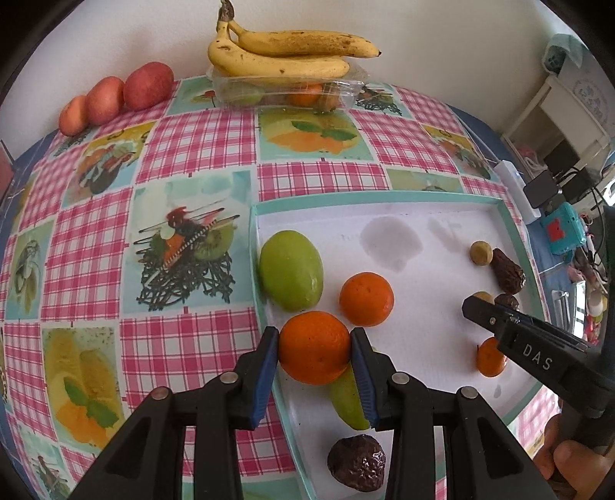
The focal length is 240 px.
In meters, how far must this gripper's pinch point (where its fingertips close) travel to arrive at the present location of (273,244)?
0.055

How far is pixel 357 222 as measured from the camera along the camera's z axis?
0.627 ft

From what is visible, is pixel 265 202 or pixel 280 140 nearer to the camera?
pixel 265 202

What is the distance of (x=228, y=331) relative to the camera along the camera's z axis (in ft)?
0.491

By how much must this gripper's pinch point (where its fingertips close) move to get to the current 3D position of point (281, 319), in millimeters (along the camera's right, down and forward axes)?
(-20, -3, 24)

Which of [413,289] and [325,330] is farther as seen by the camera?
[413,289]

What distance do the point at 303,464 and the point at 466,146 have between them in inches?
18.64

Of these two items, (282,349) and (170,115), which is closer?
(282,349)

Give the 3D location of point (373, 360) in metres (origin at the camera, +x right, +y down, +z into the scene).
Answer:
(0.024, 0.035, 0.086)

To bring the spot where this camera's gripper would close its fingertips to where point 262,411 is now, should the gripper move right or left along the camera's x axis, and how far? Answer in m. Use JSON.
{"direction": "left", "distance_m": 0.017}

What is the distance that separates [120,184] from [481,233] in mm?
394

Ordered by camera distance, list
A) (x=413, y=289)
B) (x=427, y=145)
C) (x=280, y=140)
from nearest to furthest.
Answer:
(x=413, y=289)
(x=280, y=140)
(x=427, y=145)

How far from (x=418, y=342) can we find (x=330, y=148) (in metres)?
0.197

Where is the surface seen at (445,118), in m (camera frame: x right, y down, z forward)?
(0.248, -0.282, 0.318)

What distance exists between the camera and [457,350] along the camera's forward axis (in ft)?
0.554

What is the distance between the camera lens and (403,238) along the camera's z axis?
0.195 meters

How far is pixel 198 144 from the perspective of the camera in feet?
0.635

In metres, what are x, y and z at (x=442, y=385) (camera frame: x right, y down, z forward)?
(0.109, 0.095, 0.157)

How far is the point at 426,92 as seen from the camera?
0.340 metres

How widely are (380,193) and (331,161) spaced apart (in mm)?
64

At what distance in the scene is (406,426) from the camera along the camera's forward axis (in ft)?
0.169

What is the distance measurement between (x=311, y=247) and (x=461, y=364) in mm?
164

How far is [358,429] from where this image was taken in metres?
0.118

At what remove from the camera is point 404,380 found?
0.073 meters

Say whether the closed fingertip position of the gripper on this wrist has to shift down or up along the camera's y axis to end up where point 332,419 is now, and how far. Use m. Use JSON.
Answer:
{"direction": "down", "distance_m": 0.066}

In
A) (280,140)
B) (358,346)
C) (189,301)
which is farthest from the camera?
(280,140)

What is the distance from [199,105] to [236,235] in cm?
21.2
